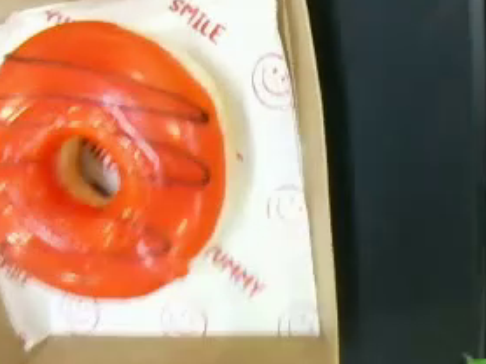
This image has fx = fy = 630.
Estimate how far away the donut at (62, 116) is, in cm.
20.4
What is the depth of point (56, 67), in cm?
18.6
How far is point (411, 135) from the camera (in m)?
0.204
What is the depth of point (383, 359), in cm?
22.6
